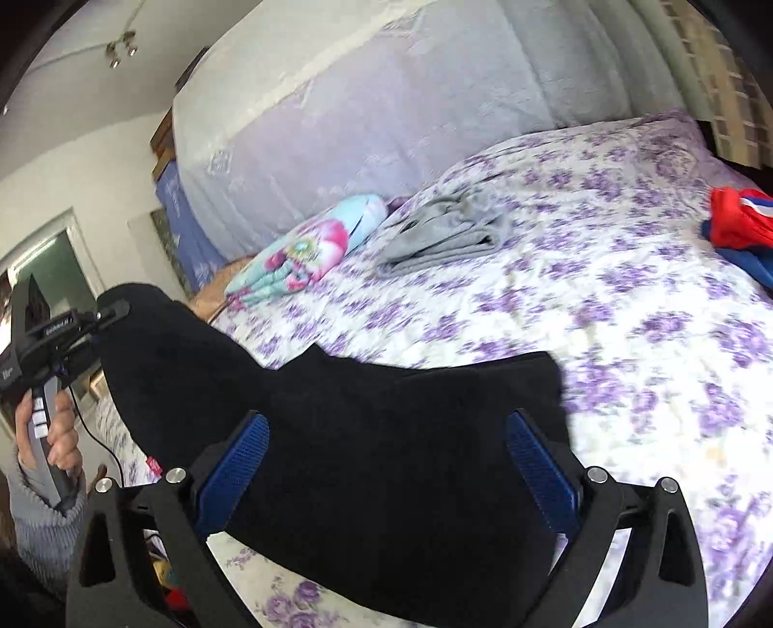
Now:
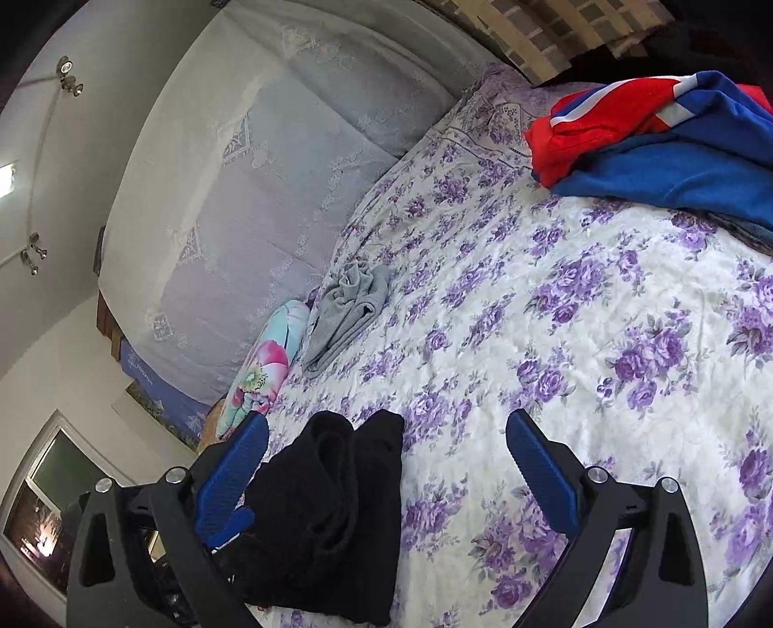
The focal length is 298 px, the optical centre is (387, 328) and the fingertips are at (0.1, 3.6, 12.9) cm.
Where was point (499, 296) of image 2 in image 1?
[676, 308]
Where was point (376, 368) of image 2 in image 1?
[497, 303]
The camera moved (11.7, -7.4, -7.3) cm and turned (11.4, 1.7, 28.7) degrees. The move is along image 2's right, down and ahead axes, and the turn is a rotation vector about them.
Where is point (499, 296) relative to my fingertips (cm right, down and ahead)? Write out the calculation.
Match in image 1: (676, 308)
Lens distortion: too large to triangulate
Depth ≈ 26.5 cm
Right of the camera ≈ 10.5 cm
Down from the camera ≈ -3.0 cm
Offset = (right, down, depth) - fingertips = (10.5, -3.0, 26.5) - (0.1, 3.6, 12.9) = (10.4, -6.6, 13.6) cm
Would closing now pinch that exact spot? no
